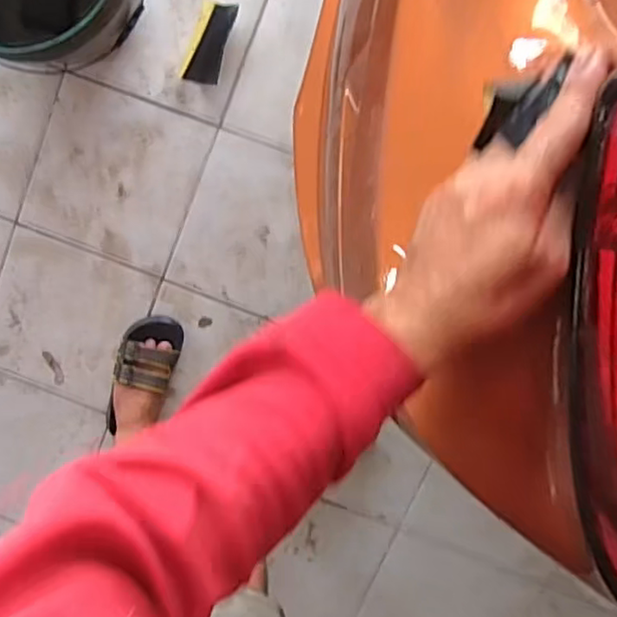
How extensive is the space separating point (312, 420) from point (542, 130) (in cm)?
19.8

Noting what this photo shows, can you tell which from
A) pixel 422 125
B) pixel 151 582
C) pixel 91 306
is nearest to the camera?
pixel 151 582

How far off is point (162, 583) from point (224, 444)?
0.240 ft

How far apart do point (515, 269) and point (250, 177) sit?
2.703 feet

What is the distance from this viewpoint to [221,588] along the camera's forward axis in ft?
1.121

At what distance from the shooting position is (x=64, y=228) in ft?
3.621

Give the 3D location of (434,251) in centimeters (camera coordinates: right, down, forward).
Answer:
(6.6, -3.6, 38.4)

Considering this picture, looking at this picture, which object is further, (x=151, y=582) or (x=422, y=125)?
(x=422, y=125)

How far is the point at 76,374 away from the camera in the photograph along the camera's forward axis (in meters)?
1.194

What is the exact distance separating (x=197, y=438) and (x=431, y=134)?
260 mm

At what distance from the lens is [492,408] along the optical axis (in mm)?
443

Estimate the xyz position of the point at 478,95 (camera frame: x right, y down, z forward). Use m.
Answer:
(0.104, -0.142, 0.434)

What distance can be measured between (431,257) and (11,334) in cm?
100.4

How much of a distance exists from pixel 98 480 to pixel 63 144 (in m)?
0.906

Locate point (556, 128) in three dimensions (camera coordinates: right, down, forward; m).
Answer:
(0.125, -0.099, 0.365)

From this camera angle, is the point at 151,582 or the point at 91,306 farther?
the point at 91,306

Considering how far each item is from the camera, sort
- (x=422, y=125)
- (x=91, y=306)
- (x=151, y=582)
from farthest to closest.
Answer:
(x=91, y=306) > (x=422, y=125) > (x=151, y=582)

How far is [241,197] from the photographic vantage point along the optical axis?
1137 millimetres

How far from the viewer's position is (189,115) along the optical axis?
3.535 ft

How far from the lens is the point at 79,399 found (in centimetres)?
120.4

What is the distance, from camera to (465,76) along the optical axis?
440mm

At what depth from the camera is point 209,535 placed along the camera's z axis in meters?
0.331
